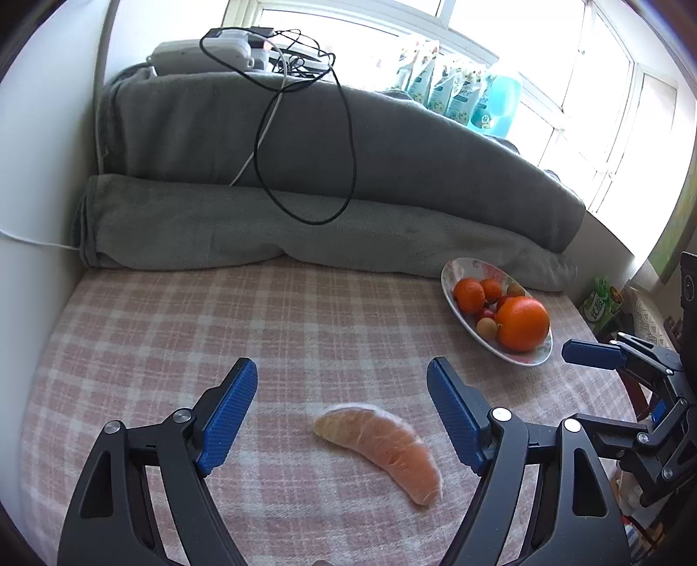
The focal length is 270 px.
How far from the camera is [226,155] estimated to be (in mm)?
250

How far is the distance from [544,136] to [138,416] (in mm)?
1779

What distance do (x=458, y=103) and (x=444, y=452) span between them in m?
0.79

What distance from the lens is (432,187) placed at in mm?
317

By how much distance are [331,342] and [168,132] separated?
28.5 cm

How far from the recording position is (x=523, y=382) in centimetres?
25.0

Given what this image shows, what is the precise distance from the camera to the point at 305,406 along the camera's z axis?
0.614ft

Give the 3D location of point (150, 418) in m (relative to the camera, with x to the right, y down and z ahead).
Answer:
(-0.139, 0.093, 0.140)

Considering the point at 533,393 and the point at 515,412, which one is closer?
the point at 515,412

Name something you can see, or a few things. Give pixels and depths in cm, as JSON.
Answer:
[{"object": "grey blanket", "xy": [305, 183], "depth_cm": 28.9}, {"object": "pink checked cloth", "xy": [218, 314], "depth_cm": 22.6}, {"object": "peeled pomelo segment", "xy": [384, 449], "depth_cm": 16.1}, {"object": "plate", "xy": [449, 279], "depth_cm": 31.0}]

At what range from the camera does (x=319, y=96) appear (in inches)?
8.78

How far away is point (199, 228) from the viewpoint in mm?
248

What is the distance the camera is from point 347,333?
250mm

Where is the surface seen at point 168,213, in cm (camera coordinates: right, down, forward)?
(-18.9, -8.2, 23.7)

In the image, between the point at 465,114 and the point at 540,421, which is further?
the point at 465,114

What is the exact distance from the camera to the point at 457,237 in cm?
34.3

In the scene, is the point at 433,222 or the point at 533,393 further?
the point at 433,222

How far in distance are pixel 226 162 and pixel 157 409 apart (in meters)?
0.26
